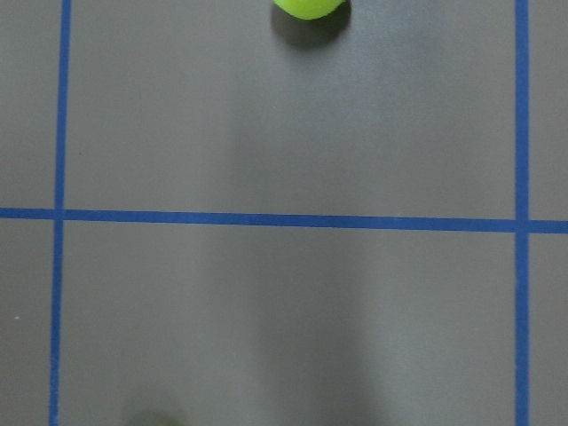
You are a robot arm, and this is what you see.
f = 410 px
depth from camera for the surface at (243, 197)
Answer in a sentence. Answer: I'd estimate 35.7 cm.
Estimate how far from the lens the surface at (270, 413) is. Tell me briefly. Answer: 35.1 cm.
Estimate how far from the lens the surface at (397, 361) is. Answer in a sentence. Answer: Its depth is about 33.6 cm.
